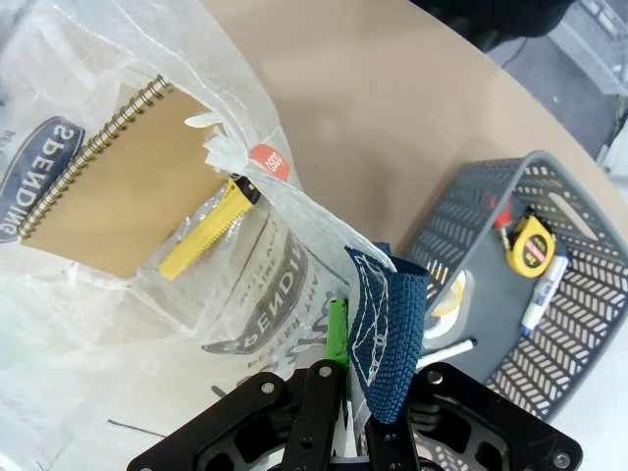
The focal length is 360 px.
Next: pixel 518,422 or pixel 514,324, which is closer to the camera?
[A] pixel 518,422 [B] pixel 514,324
[A] pixel 518,422
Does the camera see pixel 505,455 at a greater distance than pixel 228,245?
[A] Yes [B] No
[B] No
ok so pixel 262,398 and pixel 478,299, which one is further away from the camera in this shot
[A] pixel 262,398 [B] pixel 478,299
[B] pixel 478,299
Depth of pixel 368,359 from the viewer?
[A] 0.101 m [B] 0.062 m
[A] 0.101 m
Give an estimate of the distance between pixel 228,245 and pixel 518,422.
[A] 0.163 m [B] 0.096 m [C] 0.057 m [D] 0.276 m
[D] 0.276 m
